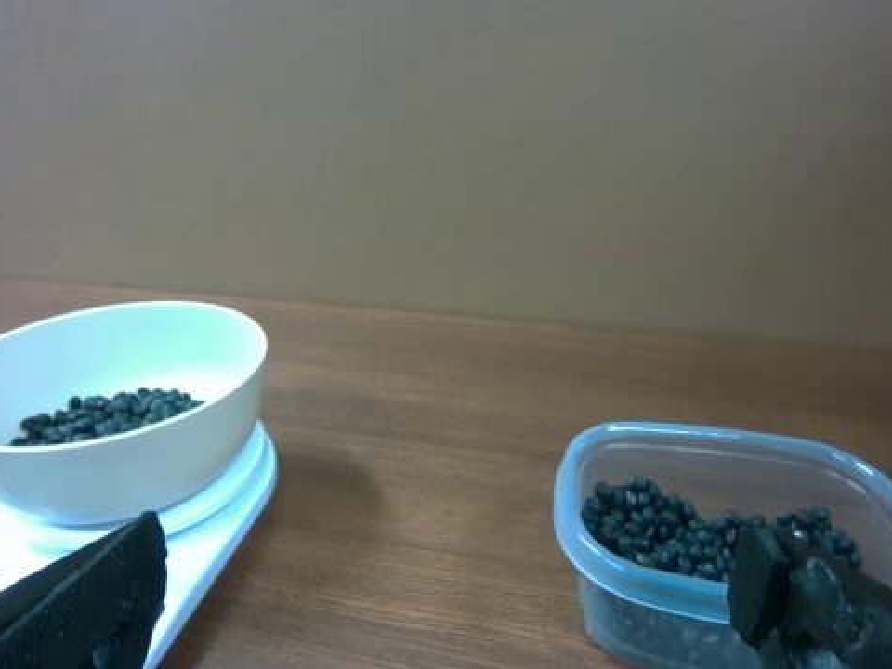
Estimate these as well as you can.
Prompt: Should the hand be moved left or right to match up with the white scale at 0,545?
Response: left

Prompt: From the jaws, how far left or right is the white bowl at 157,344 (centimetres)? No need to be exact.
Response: 20 left

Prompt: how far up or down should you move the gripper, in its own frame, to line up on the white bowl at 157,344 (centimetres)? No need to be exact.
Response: 10 down

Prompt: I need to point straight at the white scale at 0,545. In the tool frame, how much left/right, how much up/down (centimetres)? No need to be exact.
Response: 24 left; 16 down

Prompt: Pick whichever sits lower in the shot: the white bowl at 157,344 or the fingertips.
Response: the fingertips

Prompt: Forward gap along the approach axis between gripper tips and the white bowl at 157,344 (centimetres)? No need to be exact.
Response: 29

